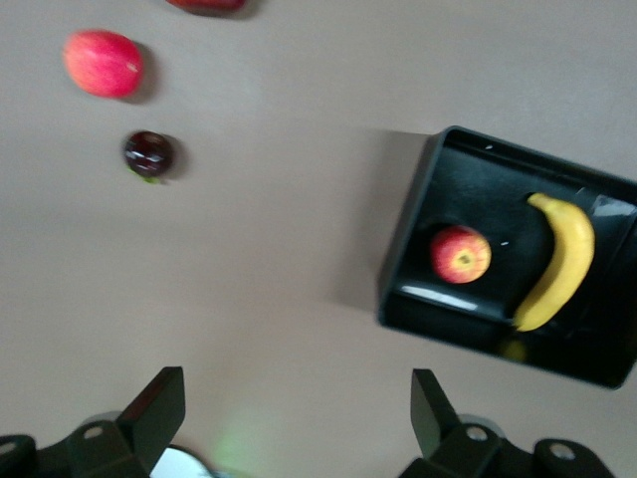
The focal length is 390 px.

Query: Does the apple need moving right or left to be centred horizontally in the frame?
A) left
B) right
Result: A)
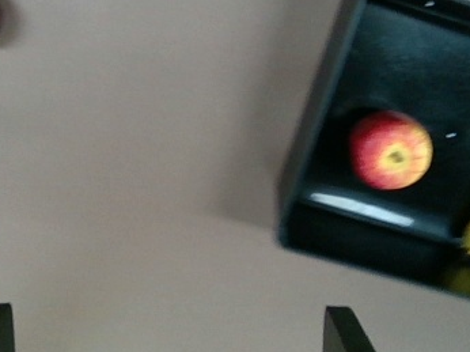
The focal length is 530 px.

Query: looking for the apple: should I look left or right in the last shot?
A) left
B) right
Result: B)
